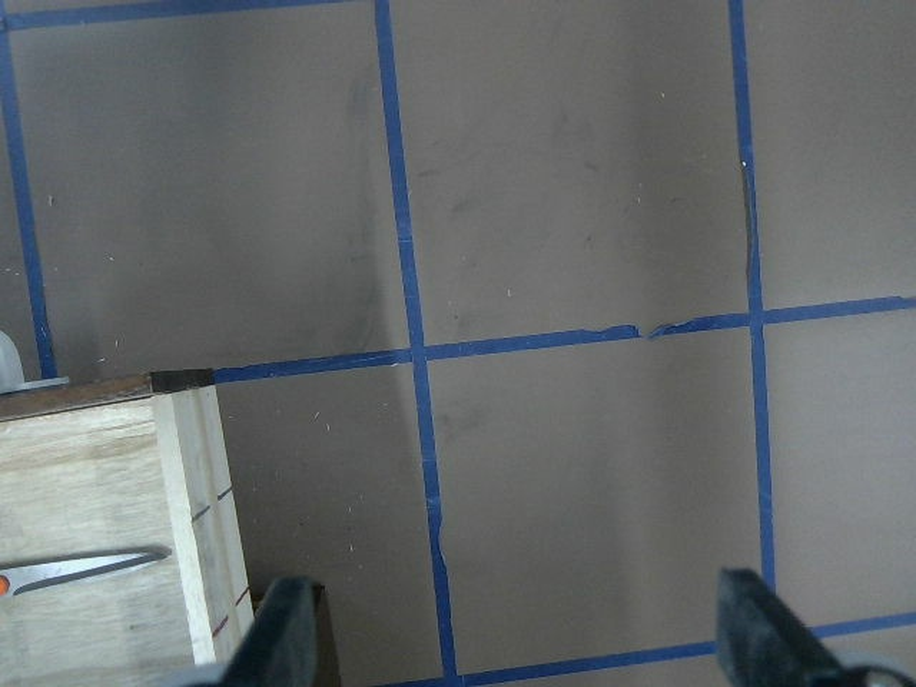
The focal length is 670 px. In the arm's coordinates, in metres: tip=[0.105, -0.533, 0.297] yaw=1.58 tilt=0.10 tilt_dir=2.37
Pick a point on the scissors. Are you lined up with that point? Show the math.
Scissors: at (23, 578)
Where the gripper would land: (452, 415)
Gap right in the image ≈ -0.223 m
Gap up in the image ≈ -0.060 m
Image right, in the arm's axes = (cos(yaw), sin(yaw)) = (cos(1.58), sin(1.58)) = (-0.009, 1.000)
Image up, in the arm's axes = (-sin(yaw), cos(yaw)) = (-1.000, -0.009)
Move = gap right × image right + gap up × image up = -0.223 × (-0.009, 1.000) + (-0.060) × (-1.000, -0.009) = (0.062, -0.222) m
New position = tip + move = (0.105, -0.533) + (0.062, -0.222) = (0.167, -0.755) m
Length of the move = √(0.062² + (-0.222)²) = 0.230 m
Lined up (within 0.02 m)? 0.230 ≥ 0.02, so no
